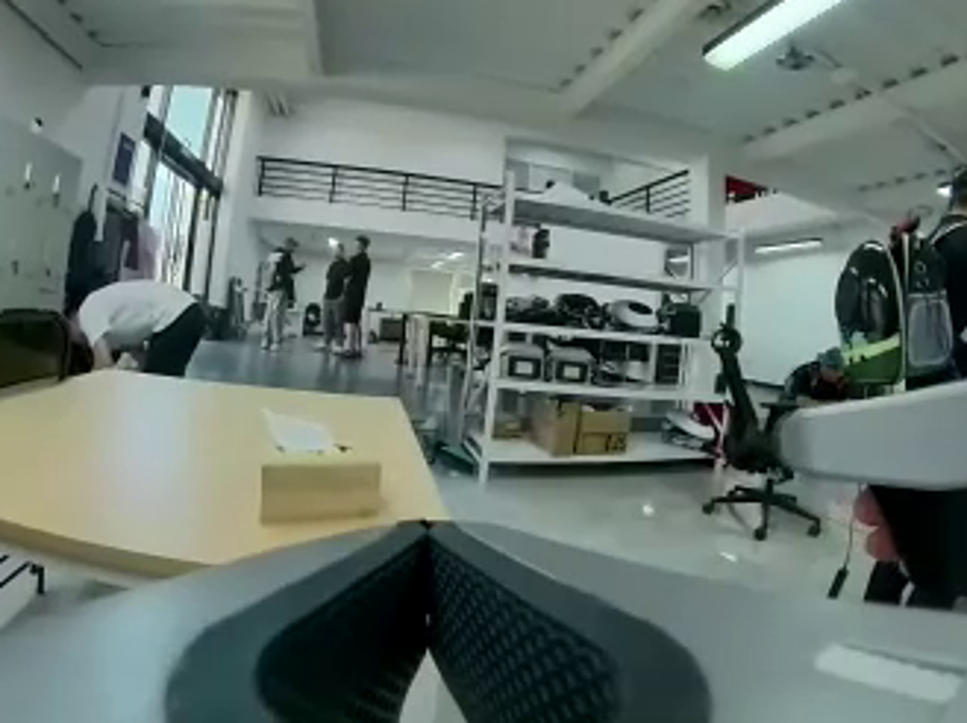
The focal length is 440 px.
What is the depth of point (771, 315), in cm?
483.7
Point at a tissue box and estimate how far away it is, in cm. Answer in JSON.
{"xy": [304, 486], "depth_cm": 53.9}
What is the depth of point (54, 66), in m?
2.280
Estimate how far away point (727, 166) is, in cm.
341.4
